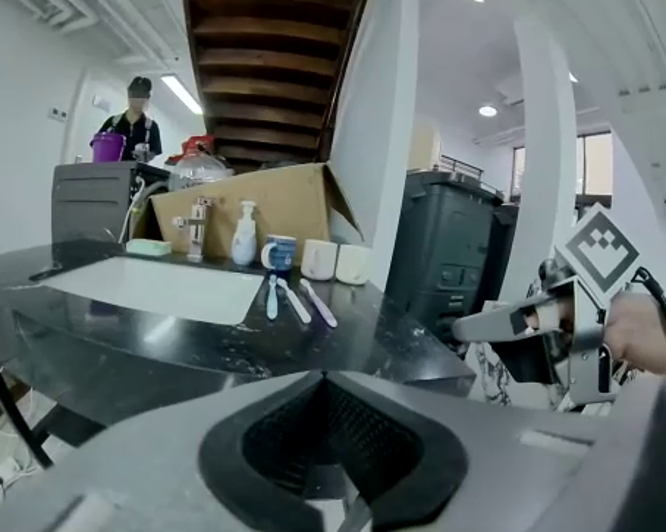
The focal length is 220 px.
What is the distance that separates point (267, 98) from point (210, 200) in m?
1.810

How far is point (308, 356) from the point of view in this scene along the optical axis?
23.0 cm

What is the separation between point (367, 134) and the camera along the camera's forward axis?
1.153 m

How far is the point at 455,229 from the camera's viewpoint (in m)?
1.021

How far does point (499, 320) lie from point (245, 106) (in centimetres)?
248.5

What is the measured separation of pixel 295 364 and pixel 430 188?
105.3 centimetres

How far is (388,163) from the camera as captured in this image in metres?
0.857

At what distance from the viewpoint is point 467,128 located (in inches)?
111.38

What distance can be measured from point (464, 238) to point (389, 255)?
17.74 inches

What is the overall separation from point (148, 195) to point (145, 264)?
0.467 metres

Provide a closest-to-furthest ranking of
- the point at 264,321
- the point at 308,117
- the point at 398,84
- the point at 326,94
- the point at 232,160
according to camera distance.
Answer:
1. the point at 264,321
2. the point at 398,84
3. the point at 326,94
4. the point at 308,117
5. the point at 232,160

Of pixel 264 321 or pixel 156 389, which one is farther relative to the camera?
pixel 264 321

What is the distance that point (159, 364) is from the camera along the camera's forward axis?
16.8 cm

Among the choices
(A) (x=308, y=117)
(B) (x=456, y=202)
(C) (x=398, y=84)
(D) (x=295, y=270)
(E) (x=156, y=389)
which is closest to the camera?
(E) (x=156, y=389)

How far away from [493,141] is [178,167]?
4.261m

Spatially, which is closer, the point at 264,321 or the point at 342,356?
the point at 342,356

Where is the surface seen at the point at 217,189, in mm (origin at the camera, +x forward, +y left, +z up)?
(564, 325, 218)

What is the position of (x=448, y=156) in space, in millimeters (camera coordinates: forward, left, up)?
(3042, -1800, 1703)

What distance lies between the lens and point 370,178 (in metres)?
1.043

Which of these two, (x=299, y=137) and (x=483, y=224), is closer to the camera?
(x=483, y=224)

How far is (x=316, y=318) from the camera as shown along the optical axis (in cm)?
33.2

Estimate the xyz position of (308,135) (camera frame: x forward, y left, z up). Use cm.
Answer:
(218.6, 25.2, 141.9)

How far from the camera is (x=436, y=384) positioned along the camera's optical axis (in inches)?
8.52
